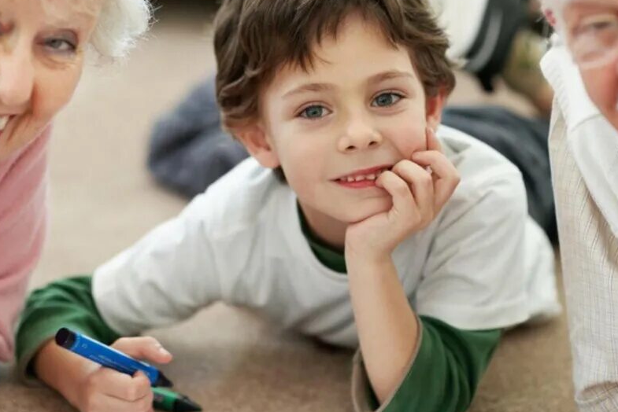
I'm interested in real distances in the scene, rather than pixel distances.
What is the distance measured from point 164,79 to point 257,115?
1202mm

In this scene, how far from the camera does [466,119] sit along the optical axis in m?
1.88

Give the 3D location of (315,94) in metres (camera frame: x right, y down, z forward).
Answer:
(0.01, -0.12, 1.27)

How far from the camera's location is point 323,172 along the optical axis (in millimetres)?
1284

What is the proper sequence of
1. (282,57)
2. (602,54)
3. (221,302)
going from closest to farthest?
(602,54) → (282,57) → (221,302)

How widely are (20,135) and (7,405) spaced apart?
0.36 metres

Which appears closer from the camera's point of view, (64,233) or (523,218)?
(523,218)

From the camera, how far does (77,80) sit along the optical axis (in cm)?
115

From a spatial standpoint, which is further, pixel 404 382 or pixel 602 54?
pixel 404 382

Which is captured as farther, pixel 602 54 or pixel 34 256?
pixel 34 256

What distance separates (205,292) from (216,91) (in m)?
0.25

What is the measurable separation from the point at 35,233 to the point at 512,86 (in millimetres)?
1129

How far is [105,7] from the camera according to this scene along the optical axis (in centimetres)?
113

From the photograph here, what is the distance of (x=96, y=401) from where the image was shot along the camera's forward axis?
126cm

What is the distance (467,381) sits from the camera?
4.41 ft

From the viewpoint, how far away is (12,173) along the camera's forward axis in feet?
4.33

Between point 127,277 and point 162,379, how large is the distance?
0.52 ft

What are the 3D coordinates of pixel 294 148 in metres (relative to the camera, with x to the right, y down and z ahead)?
(-0.02, -0.06, 1.28)

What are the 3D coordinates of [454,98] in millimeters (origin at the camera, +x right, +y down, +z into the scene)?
(279, -206, 2290)

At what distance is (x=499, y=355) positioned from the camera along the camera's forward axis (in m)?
1.55

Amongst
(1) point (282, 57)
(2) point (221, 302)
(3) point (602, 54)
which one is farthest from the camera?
(2) point (221, 302)

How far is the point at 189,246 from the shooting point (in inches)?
57.1

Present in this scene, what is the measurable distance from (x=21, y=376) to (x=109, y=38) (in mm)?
461
